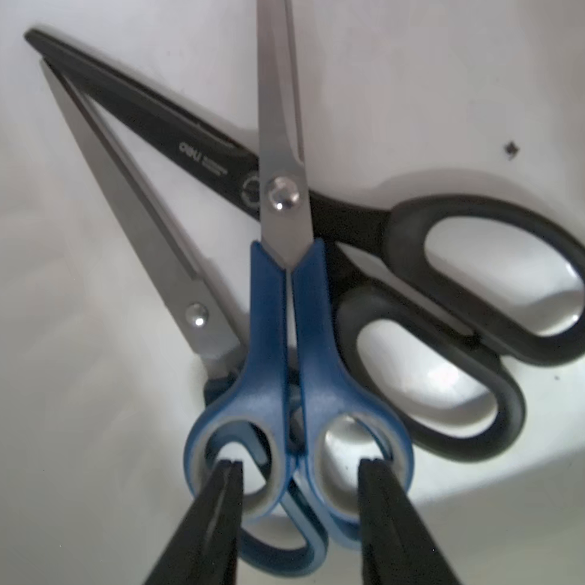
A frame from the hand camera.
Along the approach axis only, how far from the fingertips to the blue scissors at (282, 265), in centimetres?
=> 3.4 cm.
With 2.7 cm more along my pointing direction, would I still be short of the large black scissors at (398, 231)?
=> Yes.
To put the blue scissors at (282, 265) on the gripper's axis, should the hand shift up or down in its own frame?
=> Up.
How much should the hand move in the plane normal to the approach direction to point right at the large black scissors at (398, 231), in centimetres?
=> Right: 2.9 cm; up: 4.1 cm.
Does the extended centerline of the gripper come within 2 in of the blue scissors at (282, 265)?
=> Yes.
